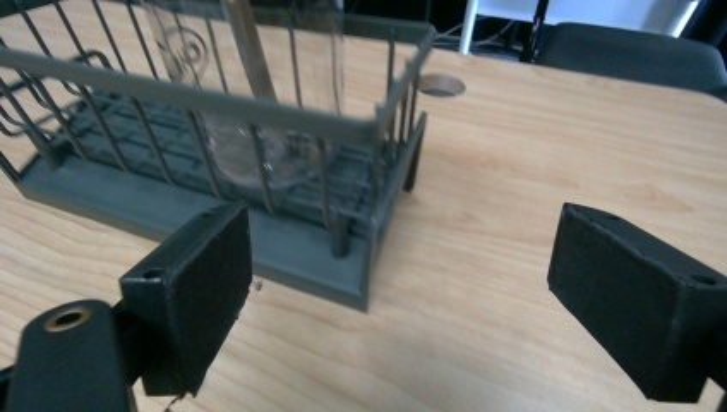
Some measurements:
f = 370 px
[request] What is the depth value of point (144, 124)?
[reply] Looks like 15.7 centimeters.
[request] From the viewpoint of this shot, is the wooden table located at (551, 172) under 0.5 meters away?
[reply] Yep.
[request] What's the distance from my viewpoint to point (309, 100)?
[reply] I'd estimate 14.5 centimeters.
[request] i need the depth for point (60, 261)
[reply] 20.0 centimeters, roughly.
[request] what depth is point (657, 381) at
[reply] Point (657, 381) sits about 6.5 centimeters away.
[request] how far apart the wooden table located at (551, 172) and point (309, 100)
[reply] About 19.3 centimeters.
